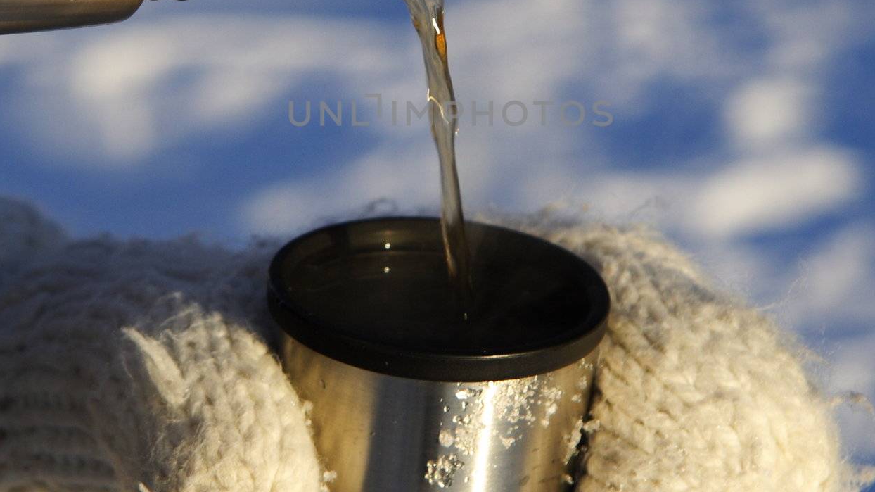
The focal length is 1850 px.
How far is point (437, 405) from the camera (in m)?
0.356
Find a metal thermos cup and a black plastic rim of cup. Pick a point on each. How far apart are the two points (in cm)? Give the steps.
Metal thermos cup: at (437, 404), depth ≈ 35.6 cm
Black plastic rim of cup: at (423, 310), depth ≈ 40.8 cm
Offset in the image plane ≈ 1.3 cm
Depth offset = 40.8 - 35.6 = 5.2 cm
Distance = √(offset in the image plane² + depth offset²) = √(1.3² + 5.2²) = 5.4 cm
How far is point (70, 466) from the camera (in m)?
0.399
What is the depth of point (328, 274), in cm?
40.7
